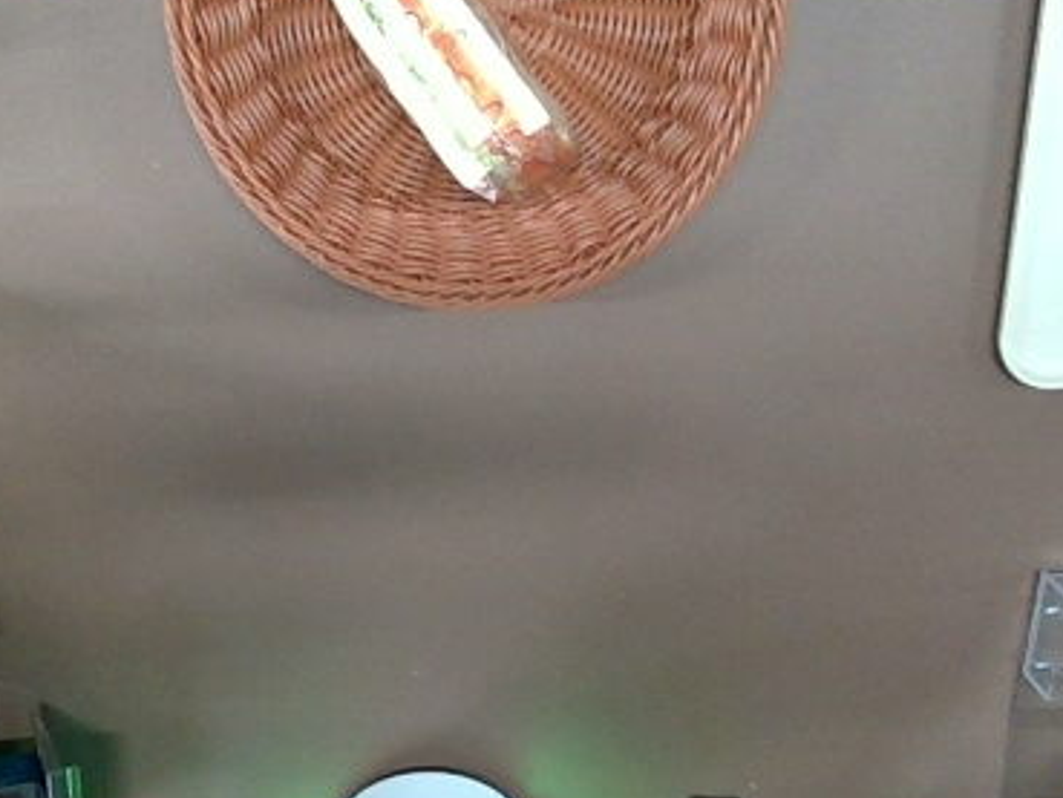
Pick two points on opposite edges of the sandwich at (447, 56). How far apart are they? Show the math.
Actual size ≈ 5.3 cm
Edge pixels: (392, 97), (490, 26)
Apparent size = √((490 - 392)² + (97 - 26)²) = 121 px
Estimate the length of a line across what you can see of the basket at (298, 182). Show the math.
Actual size ≈ 29.3 cm
Edge pixels: (168, 28), (785, 28)
Apparent size = 785 - 168 = 617 px
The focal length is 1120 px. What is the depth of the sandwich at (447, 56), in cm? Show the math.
Distance from the camera = focal length · actual size / apparent size = 1120 · 5.3 / 121 = 49.1 cm
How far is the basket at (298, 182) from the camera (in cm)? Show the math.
Distance from the camera = focal length · actual size / apparent size = 1120 · 29.3 / 617 = 53.2 cm
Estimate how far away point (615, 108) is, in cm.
58.1
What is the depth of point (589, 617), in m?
0.722
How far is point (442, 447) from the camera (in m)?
0.675
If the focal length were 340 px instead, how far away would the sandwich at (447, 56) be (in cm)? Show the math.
Distance from the camera = focal length · actual size / apparent size = 340 · 5.3 / 121 = 14.9 cm
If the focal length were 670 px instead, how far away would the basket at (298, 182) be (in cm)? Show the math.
Distance from the camera = focal length · actual size / apparent size = 670 · 29.3 / 617 = 31.8 cm
